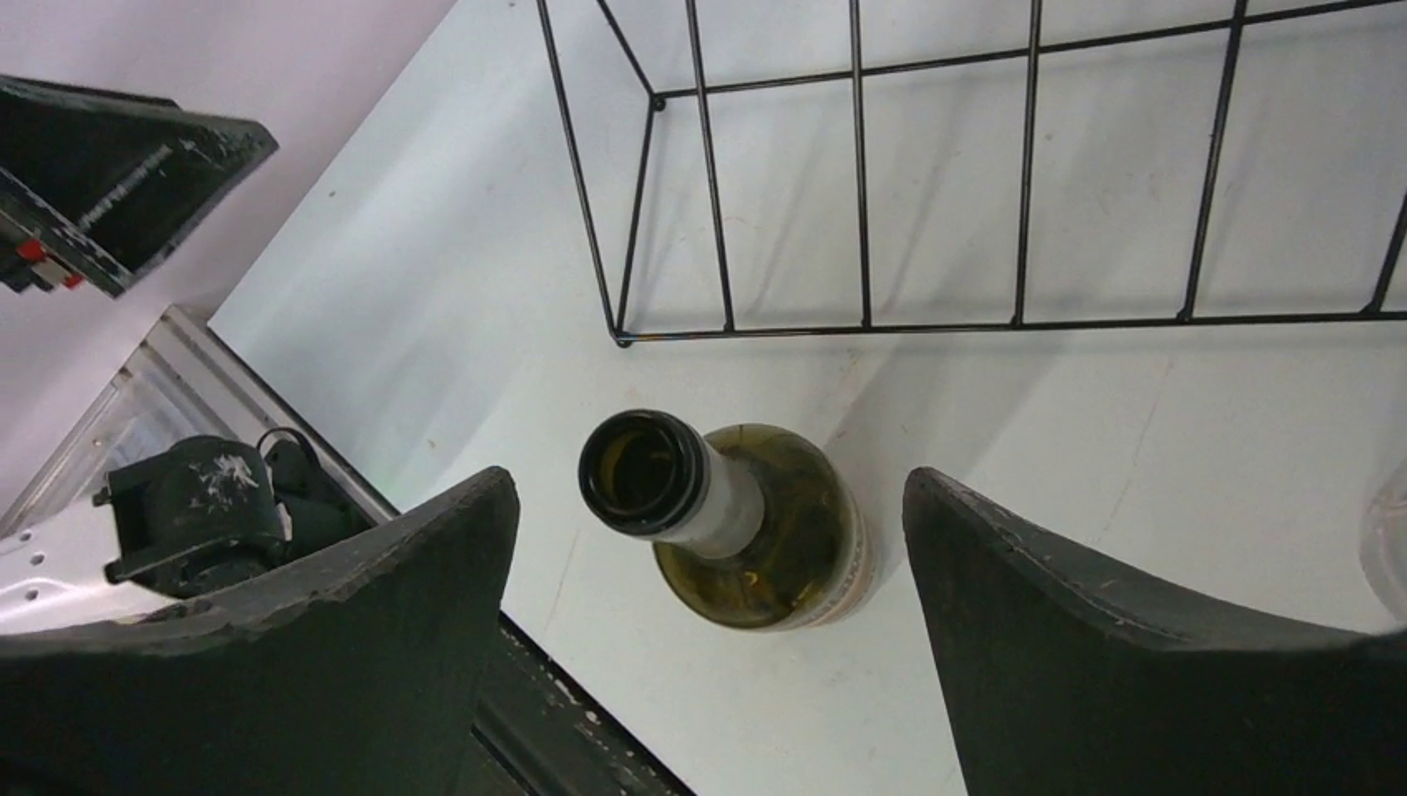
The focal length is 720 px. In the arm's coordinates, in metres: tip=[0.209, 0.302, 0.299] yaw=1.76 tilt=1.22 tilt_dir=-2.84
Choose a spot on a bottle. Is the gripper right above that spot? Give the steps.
Bottle: pixel (735, 496)
Spot straight below the gripper: (724, 496)
Error right in the picture ~ -0.003 m
Error up in the picture ~ 0.004 m
Picture right, in the arm's axes = (cos(yaw), sin(yaw)) = (cos(1.76), sin(1.76)) = (-0.188, 0.982)
Picture up, in the arm's axes = (-sin(yaw), cos(yaw)) = (-0.982, -0.188)
Move = error right * picture right + error up * picture up = -0.003 * (-0.188, 0.982) + 0.004 * (-0.982, -0.188) = (-0.003, -0.004) m
Goal = tip + move = (0.209, 0.302) + (-0.003, -0.004) = (0.206, 0.298) m
Distance to move = sqrt((-0.003)**2 + (-0.004)**2) = 0.005 m
Lined up (within 0.02 m)? 0.005 < 0.02, so yes
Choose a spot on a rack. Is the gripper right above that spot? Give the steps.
Rack: pixel (1027, 324)
Spot straight below the gripper: (724, 496)
Error right in the picture ~ 0.106 m
Error up in the picture ~ 0.146 m
Picture right, in the arm's axes = (cos(yaw), sin(yaw)) = (cos(1.76), sin(1.76)) = (-0.188, 0.982)
Picture up, in the arm's axes = (-sin(yaw), cos(yaw)) = (-0.982, -0.188)
Move = error right * picture right + error up * picture up = 0.106 * (-0.188, 0.982) + 0.146 * (-0.982, -0.188) = (-0.163, 0.077) m
Goal = tip + move = (0.209, 0.302) + (-0.163, 0.077) = (0.046, 0.379) m
Distance to move = sqrt((-0.163)**2 + 0.077**2) = 0.180 m
Lined up (within 0.02 m)? 0.180 >= 0.02, so no
